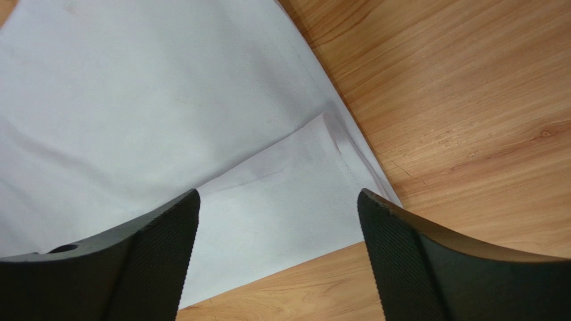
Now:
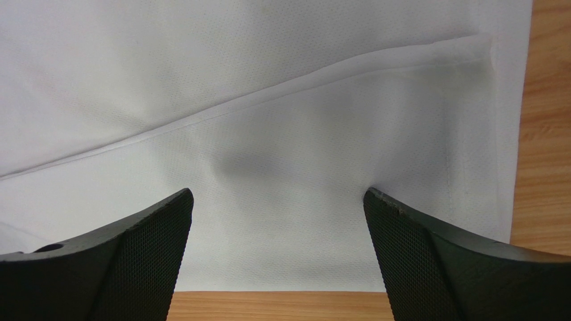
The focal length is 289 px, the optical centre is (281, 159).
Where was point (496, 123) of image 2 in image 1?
hidden
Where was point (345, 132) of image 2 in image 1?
[355, 306]
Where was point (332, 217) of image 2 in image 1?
out of view
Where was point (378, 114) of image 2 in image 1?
[369, 298]
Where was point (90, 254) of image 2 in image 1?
on the gripper
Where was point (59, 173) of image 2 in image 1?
out of view
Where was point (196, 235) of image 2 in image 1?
out of view
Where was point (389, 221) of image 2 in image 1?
on the gripper
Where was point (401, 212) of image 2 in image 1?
on the gripper
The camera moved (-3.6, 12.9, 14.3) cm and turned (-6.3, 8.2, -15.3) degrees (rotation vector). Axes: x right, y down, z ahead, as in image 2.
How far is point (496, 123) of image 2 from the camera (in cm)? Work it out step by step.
In image 1: hidden, so can't triangulate
Depth by eye ≈ 12.4 cm
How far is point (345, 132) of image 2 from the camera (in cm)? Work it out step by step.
In image 1: (355, 306)
Lens distortion: small
Corrected for the turn = (355, 306) rotated by (6.3, -8.2, 15.3) degrees = (276, 274)
Parallax in y = 274 - 132 = 142 px
Pixels from centre = 274 - 159 = 115 px
Depth = (focal length · move down - pixels from centre · move ahead) / parallax = (289 · 12.9 - 115 · 14.3) / 142 = (3728.1 - 1644.5) / 142 = 2083.6 / 142 = 14.7 cm
